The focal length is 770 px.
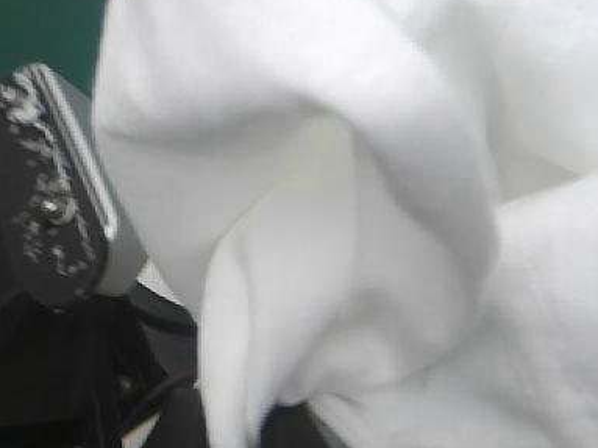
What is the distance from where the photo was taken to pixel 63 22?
483 millimetres

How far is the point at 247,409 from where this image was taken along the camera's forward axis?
0.102 meters

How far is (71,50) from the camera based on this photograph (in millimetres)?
470

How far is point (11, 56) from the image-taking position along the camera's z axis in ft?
1.647

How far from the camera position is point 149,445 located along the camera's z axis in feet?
0.316

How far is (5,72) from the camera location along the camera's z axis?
501 mm
